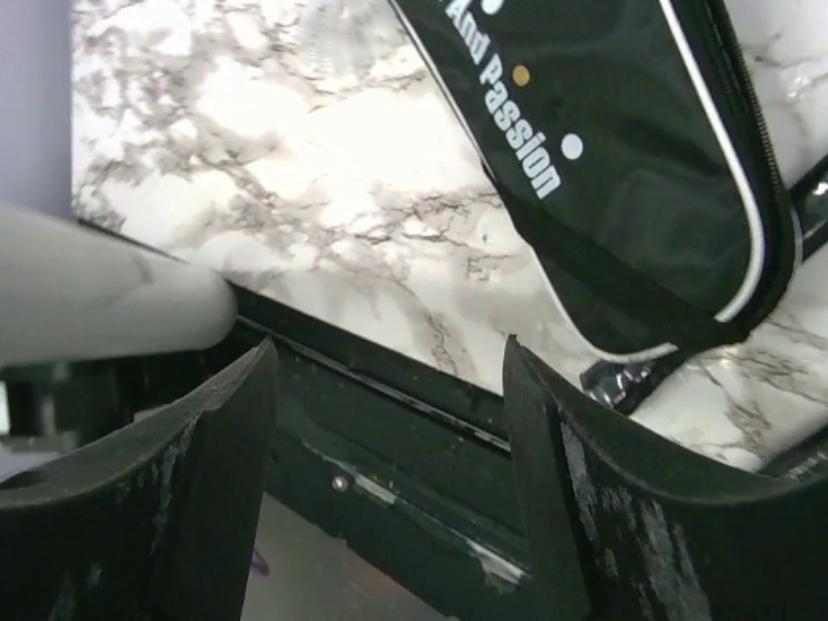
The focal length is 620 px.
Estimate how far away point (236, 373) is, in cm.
12.7
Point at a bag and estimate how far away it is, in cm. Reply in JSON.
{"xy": [569, 22], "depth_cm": 24.9}
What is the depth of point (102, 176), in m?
0.62
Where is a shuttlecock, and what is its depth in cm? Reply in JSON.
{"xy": [349, 27], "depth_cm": 39.4}
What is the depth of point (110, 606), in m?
0.07
